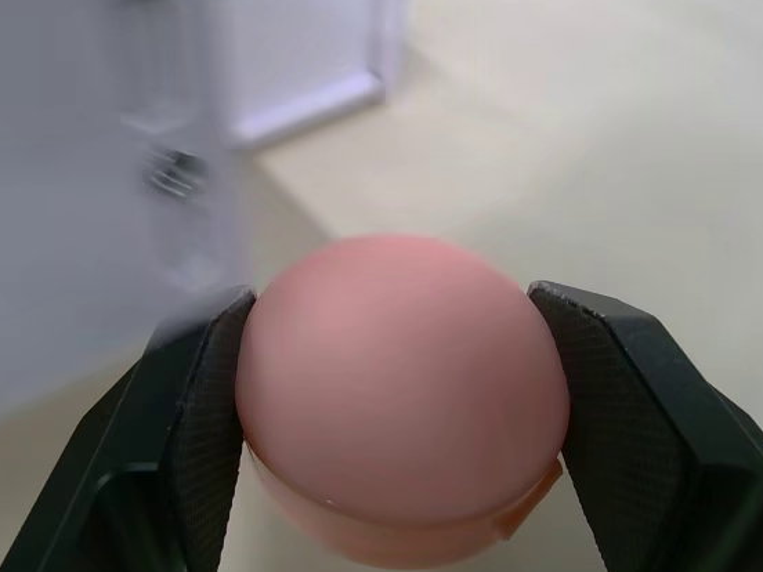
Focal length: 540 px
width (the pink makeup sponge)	4.8 centimetres
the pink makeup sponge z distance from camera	7.4 centimetres
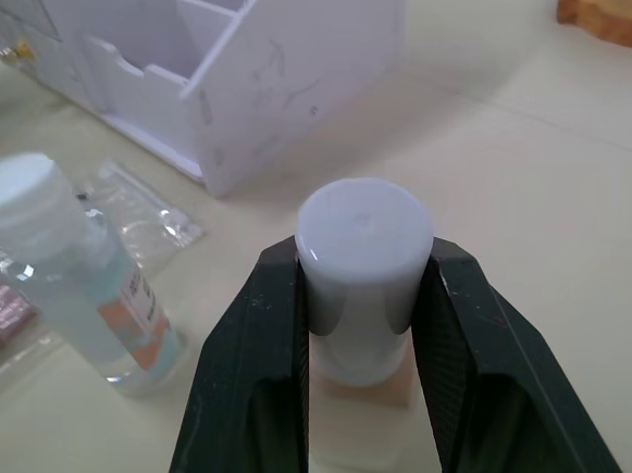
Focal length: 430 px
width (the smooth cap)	2.2 centimetres
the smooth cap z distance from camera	7.7 centimetres
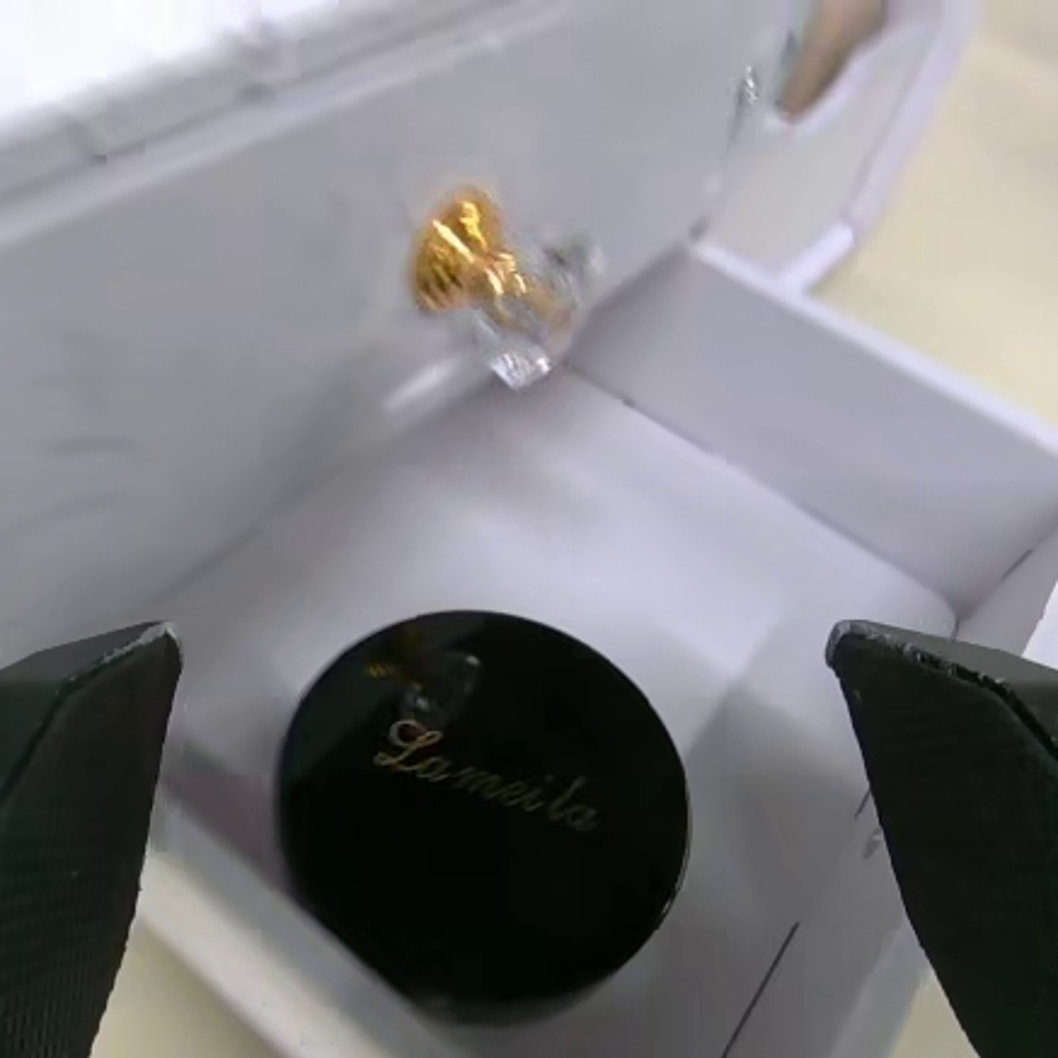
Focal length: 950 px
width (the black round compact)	4.2 centimetres
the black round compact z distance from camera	9.5 centimetres
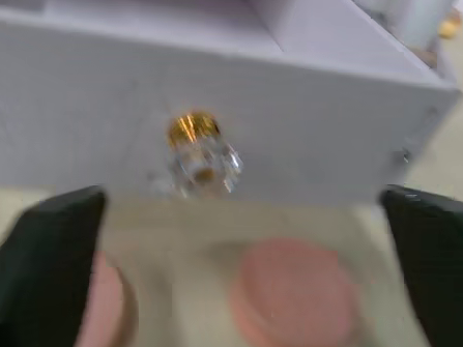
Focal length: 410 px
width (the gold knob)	1.6 centimetres
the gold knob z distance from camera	9.8 centimetres
